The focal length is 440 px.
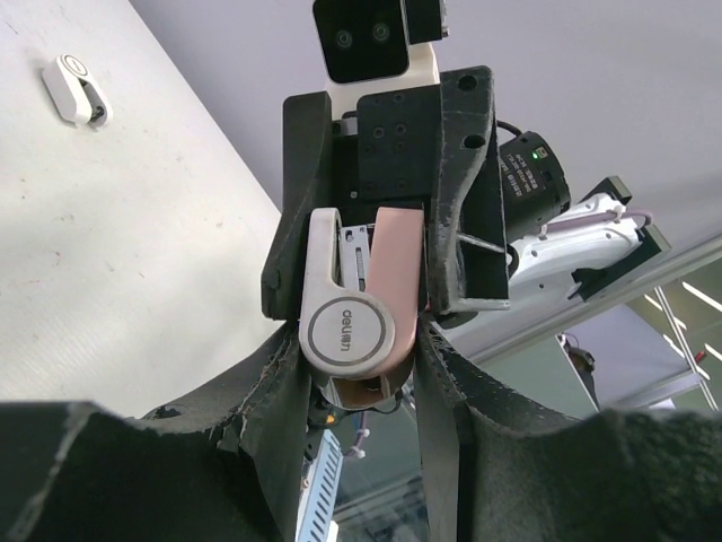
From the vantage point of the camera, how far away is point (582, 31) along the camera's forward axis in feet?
2.021

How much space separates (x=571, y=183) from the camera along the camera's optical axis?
70.6 cm

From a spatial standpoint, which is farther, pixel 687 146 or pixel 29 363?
pixel 687 146

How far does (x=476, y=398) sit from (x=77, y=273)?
339 mm

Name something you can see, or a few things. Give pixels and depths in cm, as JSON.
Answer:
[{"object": "stapler", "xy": [361, 315], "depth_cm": 12.0}]

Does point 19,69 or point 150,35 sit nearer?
point 19,69

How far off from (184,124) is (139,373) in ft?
1.304

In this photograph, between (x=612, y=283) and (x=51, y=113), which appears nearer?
(x=51, y=113)

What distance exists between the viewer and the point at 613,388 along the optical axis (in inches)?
112.98

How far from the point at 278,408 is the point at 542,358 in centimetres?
85.1

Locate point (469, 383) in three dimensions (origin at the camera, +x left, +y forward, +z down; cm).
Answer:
(-2.2, 9.0, 2.2)

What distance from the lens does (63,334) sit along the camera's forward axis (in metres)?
0.293

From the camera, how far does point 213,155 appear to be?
0.634 meters

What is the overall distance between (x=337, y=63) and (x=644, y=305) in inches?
138.58

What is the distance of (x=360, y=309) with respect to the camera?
12.1 centimetres

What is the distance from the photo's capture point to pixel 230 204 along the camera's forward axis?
0.602 meters

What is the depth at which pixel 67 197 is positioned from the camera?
0.355m

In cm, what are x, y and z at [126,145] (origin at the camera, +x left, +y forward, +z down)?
(24.7, 46.2, -13.7)
